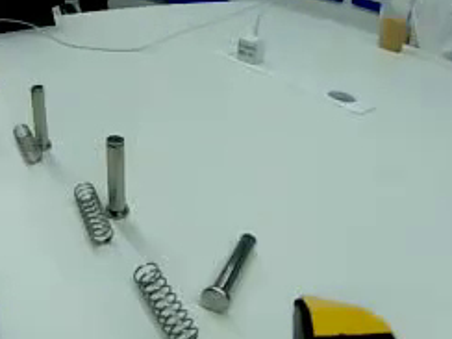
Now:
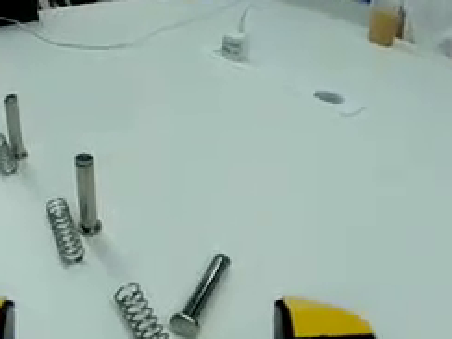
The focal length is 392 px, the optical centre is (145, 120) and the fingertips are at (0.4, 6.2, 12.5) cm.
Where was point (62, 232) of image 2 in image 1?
[90, 215]
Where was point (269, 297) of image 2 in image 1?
[289, 296]
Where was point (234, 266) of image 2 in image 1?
[258, 247]
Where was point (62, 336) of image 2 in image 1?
[87, 314]
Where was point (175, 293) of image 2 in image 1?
[200, 272]
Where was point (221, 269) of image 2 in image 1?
[248, 247]
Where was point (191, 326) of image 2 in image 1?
[222, 300]
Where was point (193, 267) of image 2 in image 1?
[222, 246]
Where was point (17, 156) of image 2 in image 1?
[42, 146]
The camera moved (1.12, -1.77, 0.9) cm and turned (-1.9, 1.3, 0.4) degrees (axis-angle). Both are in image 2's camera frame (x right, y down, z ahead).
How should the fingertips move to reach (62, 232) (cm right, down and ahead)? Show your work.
Match in image 1: (90, 215)
Lens distortion: small
Corrected for the turn = (90, 215) rotated by (1.9, -1.3, -0.4) degrees = (82, 202)
Parallax in y = 202 - 232 = -30 px
Pixels from centre = 202 - 120 = 82 px
Depth = (focal length × move down - pixels from centre × move ahead) / parallax = (392 × (-1.77) - 82 × 0.9) / (-30) = (-693.84 - 73.8) / (-30) = -767.64 / (-30) = 25.6 cm
Right of the camera ≈ -5.7 cm
Down from the camera ≈ 7.7 cm
Offset = (right, down, depth) - fingertips = (-5.7, 7.7, 25.6) - (0.4, 6.2, 12.5) = (-6.1, 1.5, 13.1) cm
Between the fingers? no
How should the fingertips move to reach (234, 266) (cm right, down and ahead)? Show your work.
Match in image 1: (258, 247)
Lens distortion: noticeable, but triangulation still works here
Corrected for the turn = (258, 247) rotated by (1.9, -1.3, -0.4) degrees = (248, 231)
Parallax in y = 231 - 266 = -35 px
Pixels from centre = 231 - 120 = 111 px
Depth = (focal length × move down - pixels from centre × move ahead) / parallax = (392 × (-1.77) - 111 × 0.9) / (-35) = (-693.84 - 99.9) / (-35) = -793.74 / (-35) = 22.7 cm
Right of the camera ≈ 5.5 cm
Down from the camera ≈ 9.1 cm
Offset = (right, down, depth) - fingertips = (5.5, 9.1, 22.7) - (0.4, 6.2, 12.5) = (5.1, 2.9, 10.2) cm
Between the fingers? no
